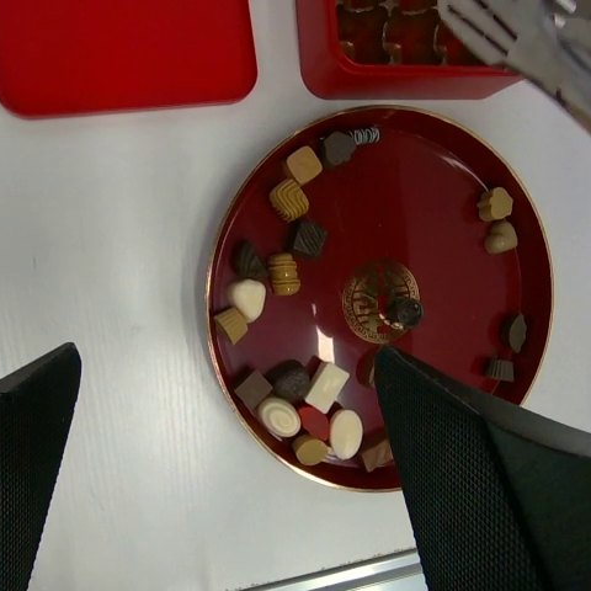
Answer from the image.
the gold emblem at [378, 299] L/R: Right.
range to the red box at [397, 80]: 35 centimeters.
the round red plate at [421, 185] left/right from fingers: Right 16 centimeters.
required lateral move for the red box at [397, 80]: Right.
